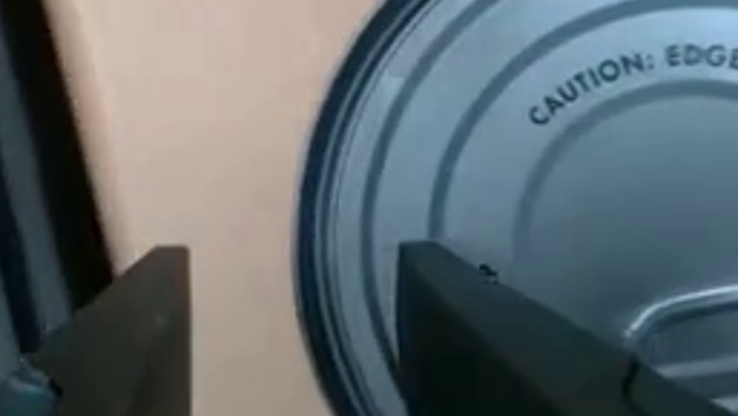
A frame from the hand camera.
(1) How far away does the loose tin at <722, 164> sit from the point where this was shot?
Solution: Approximately 0.109m
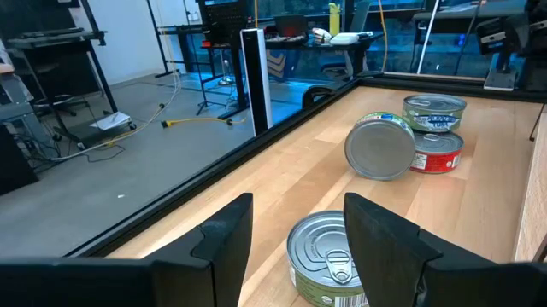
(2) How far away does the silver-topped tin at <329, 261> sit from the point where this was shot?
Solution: Approximately 0.224m
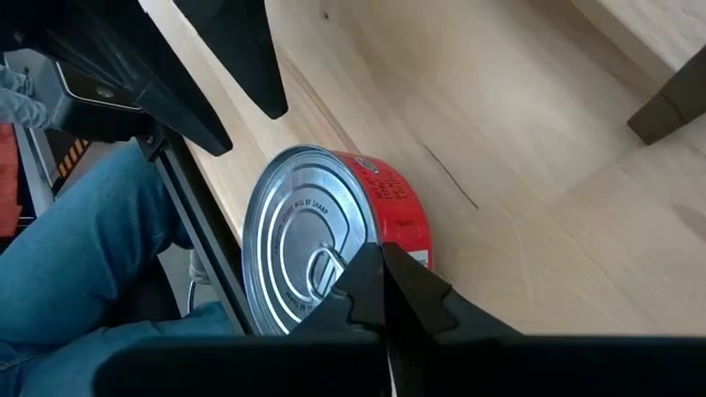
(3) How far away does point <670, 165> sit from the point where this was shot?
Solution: Approximately 0.123m
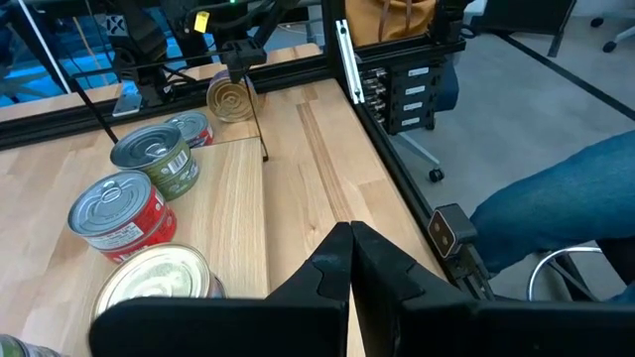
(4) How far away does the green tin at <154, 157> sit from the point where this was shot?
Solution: Approximately 0.372m
